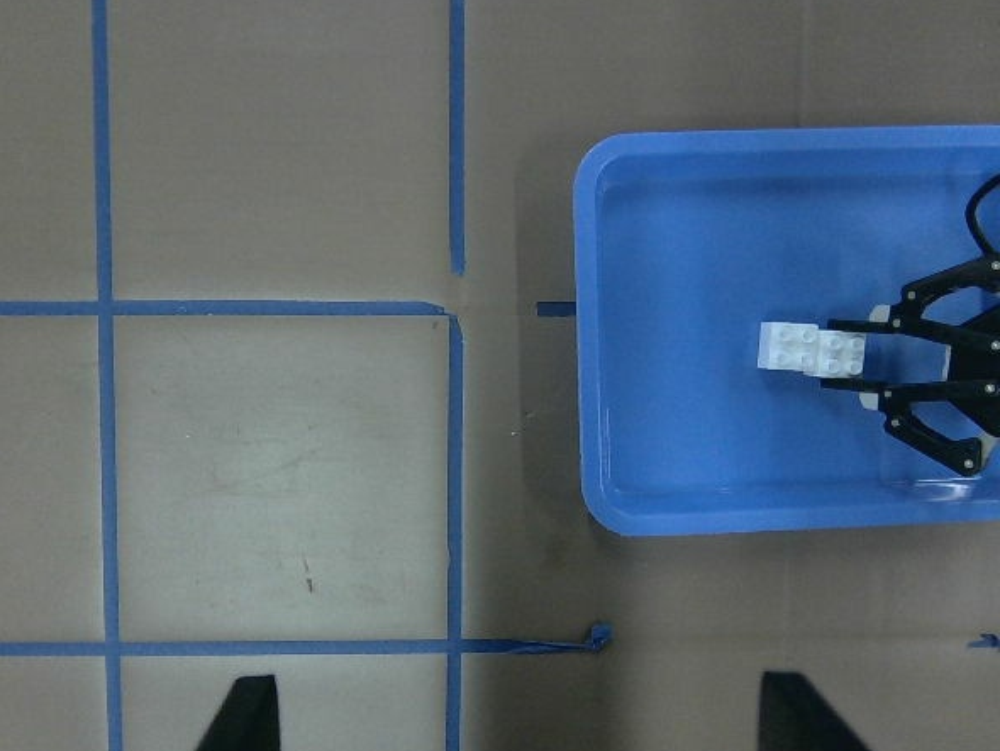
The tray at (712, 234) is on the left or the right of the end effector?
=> Right
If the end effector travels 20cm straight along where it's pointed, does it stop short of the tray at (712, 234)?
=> Yes
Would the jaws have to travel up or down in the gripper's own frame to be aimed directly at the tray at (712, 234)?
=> Up
